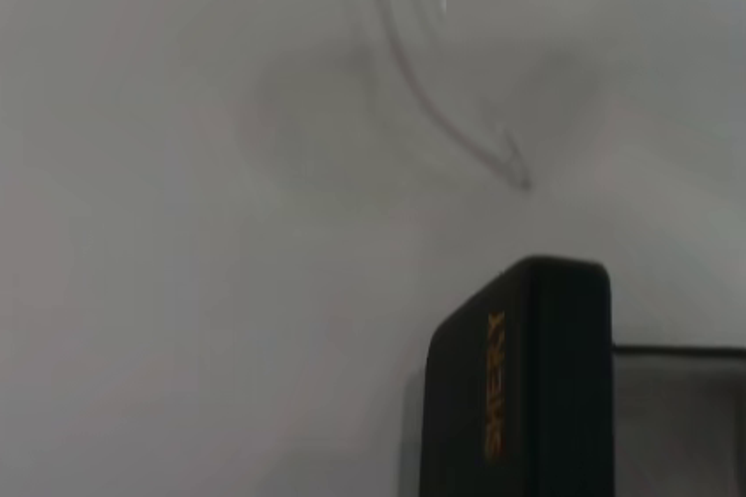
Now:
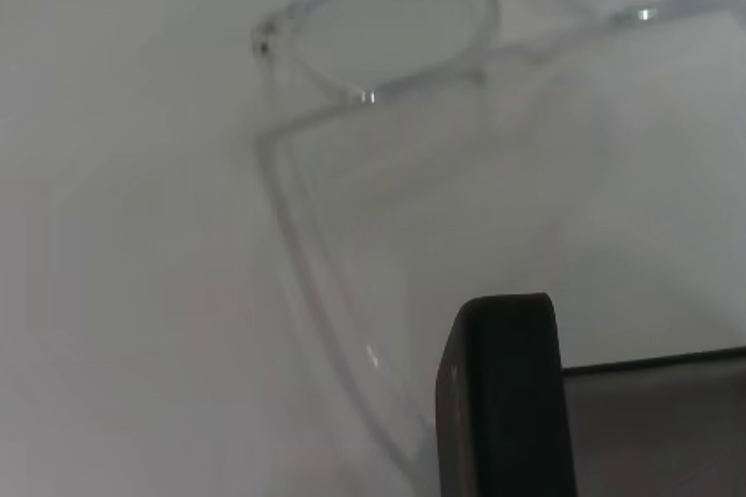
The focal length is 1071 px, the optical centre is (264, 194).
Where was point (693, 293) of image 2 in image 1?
[708, 14]
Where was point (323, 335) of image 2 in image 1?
[380, 13]
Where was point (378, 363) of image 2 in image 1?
[424, 40]
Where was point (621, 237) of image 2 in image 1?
out of view
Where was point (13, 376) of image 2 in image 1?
[100, 13]
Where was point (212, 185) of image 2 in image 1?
out of view
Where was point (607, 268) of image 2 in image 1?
out of view
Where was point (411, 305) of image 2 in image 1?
out of view
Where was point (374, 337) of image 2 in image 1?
[425, 19]
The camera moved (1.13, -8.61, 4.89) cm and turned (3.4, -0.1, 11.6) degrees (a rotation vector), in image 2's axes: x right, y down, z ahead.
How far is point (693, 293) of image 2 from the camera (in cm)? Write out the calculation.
Same point in image 1: (708, 14)
Lens distortion: small
Corrected for the turn = (708, 14) rotated by (-3.4, 0.1, -11.6) degrees = (667, -6)
Disparity in y = -6 − 293 = -299 px
Pixels from centre = -6 − 194 = -200 px
Depth = (focal length × move down − pixels from centre × move ahead) ÷ disparity = (1071 × (-8.61) − (-200) × 4.89) ÷ (-299) = (-9221.31 − (-978)) ÷ (-299) = -8243.31 ÷ (-299) = 27.6 cm
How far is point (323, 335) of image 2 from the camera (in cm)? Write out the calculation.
Same point in image 1: (380, 13)
Lens distortion: small
Corrected for the turn = (380, 13) rotated by (-3.4, 0.1, -11.6) degrees = (349, 58)
Disparity in y = 58 − 335 = -277 px
Pixels from centre = 58 − 194 = -136 px
Depth = (focal length × move down − pixels from centre × move ahead) ÷ disparity = (1071 × (-8.61) − (-136) × 4.89) ÷ (-277) = (-9221.31 − (-665.04)) ÷ (-277) = -8556.27 ÷ (-277) = 30.9 cm
